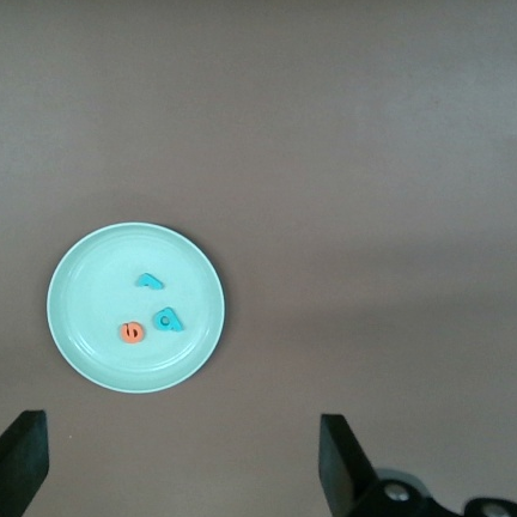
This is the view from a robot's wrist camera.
Along the camera's viewing axis, the blue plate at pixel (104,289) is 53.9 centimeters out.
The lateral move that lines the hand up with the blue plate is 11.8 centimeters to the left.
